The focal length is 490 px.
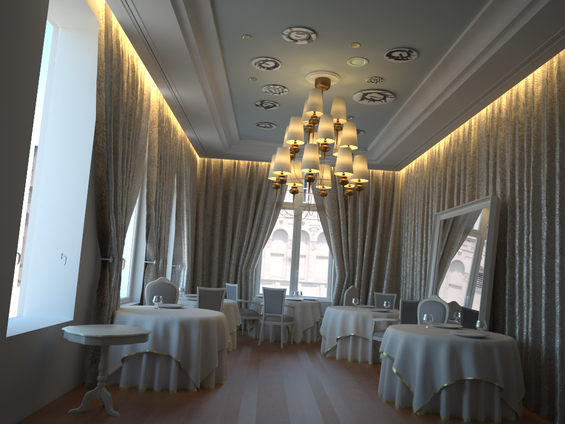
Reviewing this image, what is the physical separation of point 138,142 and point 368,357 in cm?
507

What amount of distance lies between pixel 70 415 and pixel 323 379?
3.36 metres

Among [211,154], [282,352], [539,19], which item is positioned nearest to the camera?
[539,19]

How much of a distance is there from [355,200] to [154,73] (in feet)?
21.7

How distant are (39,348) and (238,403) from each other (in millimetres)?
2067

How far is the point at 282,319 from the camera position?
9293 millimetres

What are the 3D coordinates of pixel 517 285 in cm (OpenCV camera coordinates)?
(302, 94, 627)

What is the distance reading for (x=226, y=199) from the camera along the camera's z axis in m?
12.1

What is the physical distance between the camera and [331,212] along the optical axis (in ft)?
38.9

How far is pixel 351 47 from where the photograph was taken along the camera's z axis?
247 inches

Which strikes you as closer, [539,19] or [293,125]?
[539,19]

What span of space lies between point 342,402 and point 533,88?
14.9ft

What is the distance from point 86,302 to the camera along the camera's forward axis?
5.63m

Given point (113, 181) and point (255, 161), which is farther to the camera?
point (255, 161)

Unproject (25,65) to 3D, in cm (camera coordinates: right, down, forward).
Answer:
(-207, -118, 394)

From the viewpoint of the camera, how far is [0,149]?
3.66m

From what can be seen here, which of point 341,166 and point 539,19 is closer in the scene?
point 539,19

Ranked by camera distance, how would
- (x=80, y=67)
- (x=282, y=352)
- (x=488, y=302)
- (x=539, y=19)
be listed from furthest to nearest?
(x=282, y=352), (x=488, y=302), (x=80, y=67), (x=539, y=19)

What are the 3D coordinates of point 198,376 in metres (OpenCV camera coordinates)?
(-0.97, 1.90, 5.63)

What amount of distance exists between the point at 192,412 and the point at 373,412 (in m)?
1.91

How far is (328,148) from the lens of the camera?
261 inches

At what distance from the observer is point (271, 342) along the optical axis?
980 cm

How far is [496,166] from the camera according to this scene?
23.5 feet
